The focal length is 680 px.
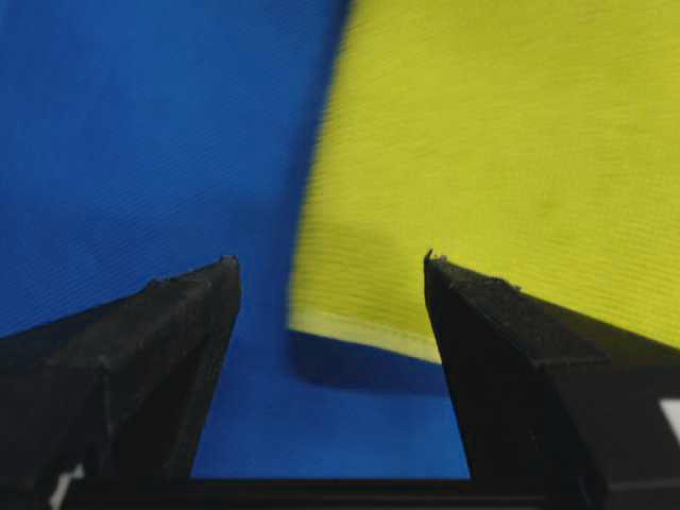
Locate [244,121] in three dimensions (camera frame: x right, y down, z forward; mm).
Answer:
(-21, -33, 175)

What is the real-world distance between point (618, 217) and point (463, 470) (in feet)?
0.242

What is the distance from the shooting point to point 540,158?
17.3 centimetres

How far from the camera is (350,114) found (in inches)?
6.93

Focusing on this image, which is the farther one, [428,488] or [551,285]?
[551,285]

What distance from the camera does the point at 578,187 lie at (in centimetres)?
17.2

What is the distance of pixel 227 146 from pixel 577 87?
0.093 m

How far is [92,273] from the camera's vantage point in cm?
16.8

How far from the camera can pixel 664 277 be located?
0.536 feet

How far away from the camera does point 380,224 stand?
0.552ft

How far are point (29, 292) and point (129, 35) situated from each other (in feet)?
0.231

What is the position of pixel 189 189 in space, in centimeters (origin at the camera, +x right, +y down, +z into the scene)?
(-3.5, -1.6, 17.3)

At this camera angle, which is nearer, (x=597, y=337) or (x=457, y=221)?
(x=597, y=337)

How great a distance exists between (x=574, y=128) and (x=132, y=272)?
0.119 metres

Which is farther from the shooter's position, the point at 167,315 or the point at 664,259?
the point at 664,259

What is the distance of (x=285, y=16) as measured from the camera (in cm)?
18.0

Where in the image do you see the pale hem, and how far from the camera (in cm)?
(361, 332), 16.3 cm

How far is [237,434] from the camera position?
164 mm
